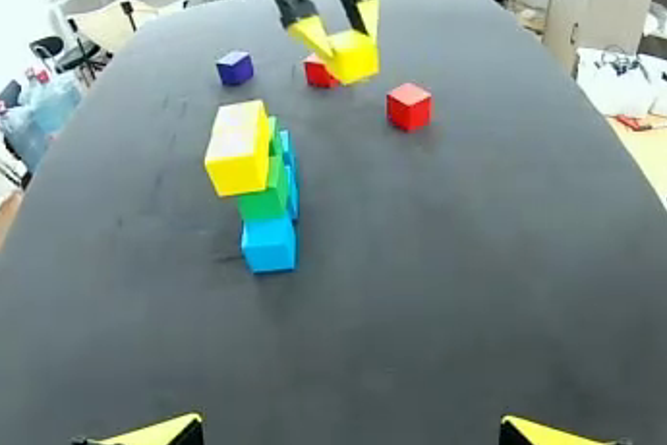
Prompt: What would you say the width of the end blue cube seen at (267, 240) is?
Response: 36 mm

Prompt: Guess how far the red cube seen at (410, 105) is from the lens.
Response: 335 mm

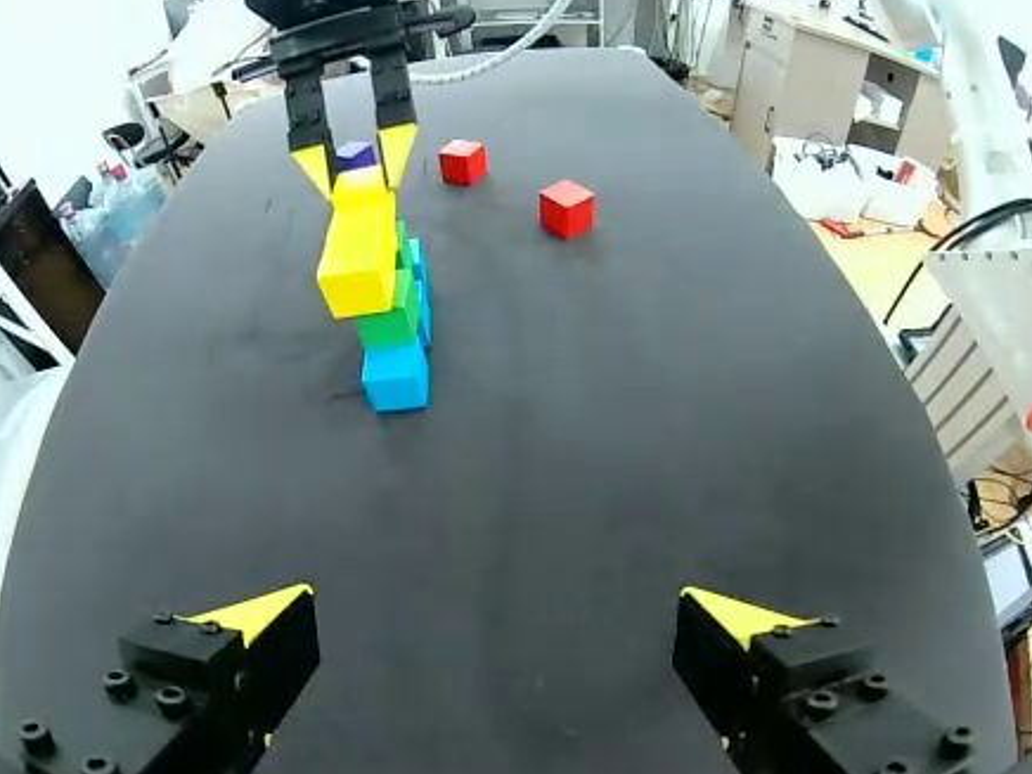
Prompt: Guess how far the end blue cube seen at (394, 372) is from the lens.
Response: 261 mm

